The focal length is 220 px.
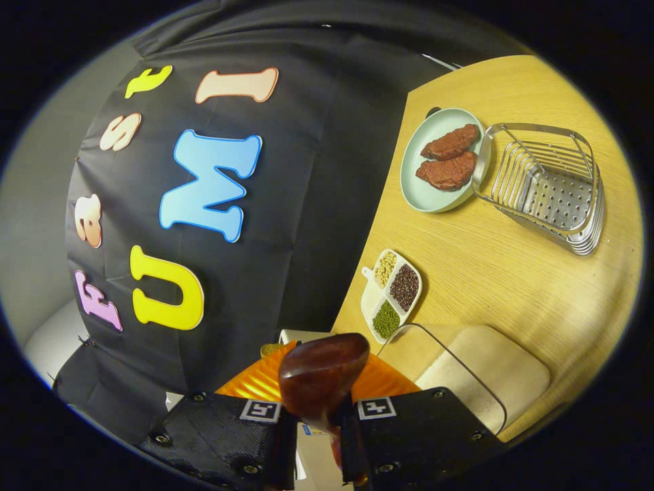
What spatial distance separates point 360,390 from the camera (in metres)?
0.077

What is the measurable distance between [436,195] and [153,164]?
2.587 feet

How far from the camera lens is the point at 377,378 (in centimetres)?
8.8

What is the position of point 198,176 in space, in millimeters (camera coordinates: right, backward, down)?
(-374, -537, -232)

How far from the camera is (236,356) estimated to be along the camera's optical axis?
0.677 m

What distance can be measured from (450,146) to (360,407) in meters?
0.332

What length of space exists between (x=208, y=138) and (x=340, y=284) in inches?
25.48

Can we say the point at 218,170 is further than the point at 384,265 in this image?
Yes

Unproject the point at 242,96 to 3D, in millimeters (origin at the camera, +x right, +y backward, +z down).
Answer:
(-245, -480, -515)

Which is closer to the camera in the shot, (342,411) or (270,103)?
(342,411)

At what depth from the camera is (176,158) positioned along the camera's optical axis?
0.510 meters

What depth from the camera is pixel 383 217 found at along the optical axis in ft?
1.573

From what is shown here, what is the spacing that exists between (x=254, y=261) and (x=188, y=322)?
376 mm

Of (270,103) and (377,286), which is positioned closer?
(377,286)

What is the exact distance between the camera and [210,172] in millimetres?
538

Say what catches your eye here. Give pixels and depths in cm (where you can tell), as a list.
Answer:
- wooden spoon (323, 377): 6.0 cm
- glass rice container (478, 372)
- table (512, 286)
- wire chopstick holder (542, 184)
- divided bean dish (392, 293): 35.1 cm

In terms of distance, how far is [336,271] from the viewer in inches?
25.42

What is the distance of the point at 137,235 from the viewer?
1.775 feet
